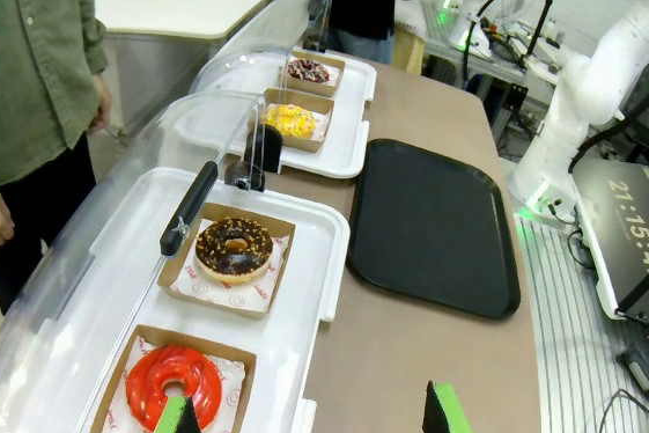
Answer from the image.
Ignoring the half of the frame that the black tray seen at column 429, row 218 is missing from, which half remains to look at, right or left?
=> right
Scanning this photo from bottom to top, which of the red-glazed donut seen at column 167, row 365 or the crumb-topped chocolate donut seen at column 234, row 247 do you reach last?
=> the crumb-topped chocolate donut
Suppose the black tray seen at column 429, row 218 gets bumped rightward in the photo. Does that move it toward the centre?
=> no
